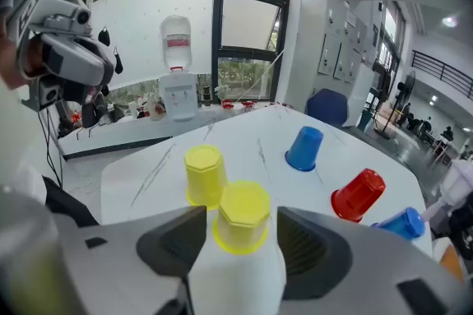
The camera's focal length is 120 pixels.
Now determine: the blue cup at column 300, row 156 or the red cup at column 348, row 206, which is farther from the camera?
The blue cup

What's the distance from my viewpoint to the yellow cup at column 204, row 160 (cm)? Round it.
14 cm

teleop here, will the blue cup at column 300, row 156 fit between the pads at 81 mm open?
Yes

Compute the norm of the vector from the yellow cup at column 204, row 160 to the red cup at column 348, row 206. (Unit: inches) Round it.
9 in

